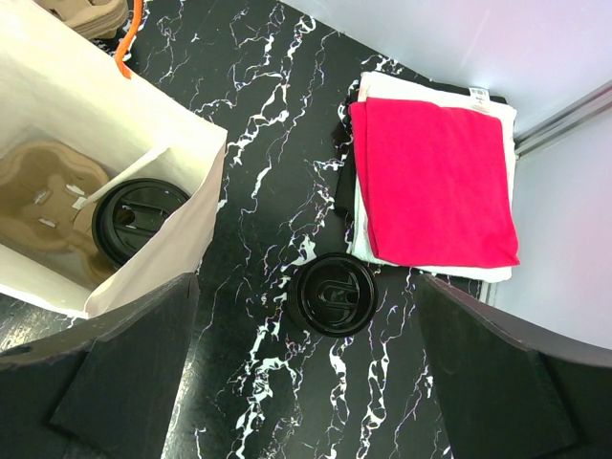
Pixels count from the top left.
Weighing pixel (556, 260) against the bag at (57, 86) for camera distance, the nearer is the bag at (57, 86).
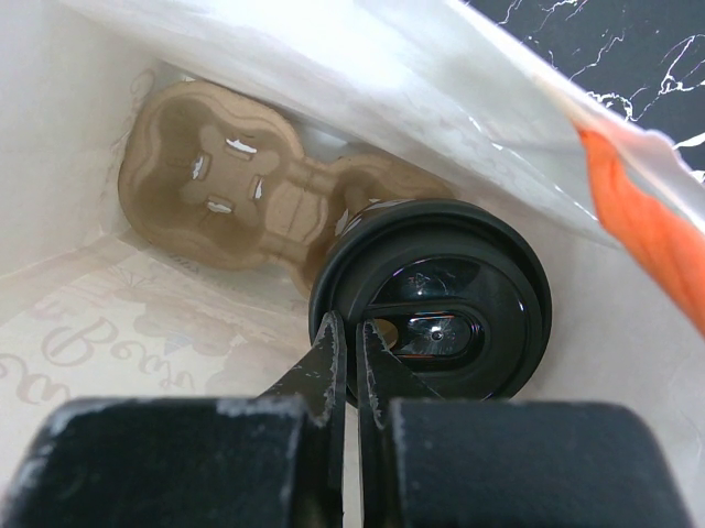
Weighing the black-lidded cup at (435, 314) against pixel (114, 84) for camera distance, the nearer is the black-lidded cup at (435, 314).
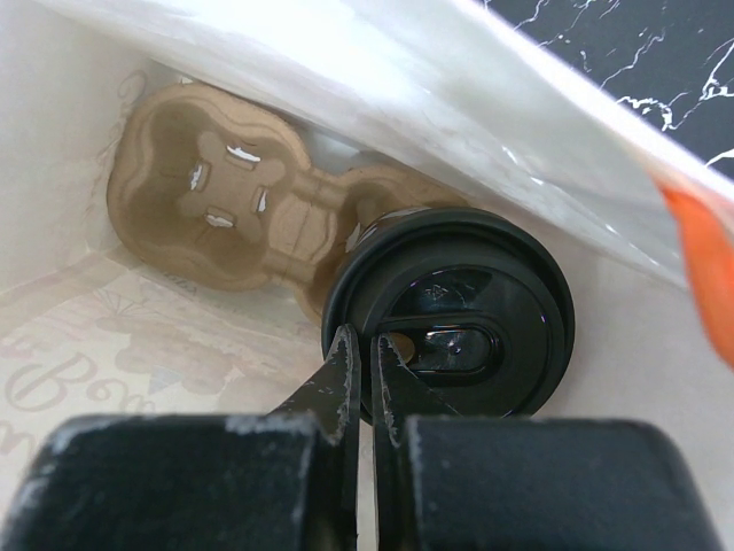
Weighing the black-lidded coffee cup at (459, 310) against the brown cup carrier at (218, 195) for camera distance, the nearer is the black-lidded coffee cup.
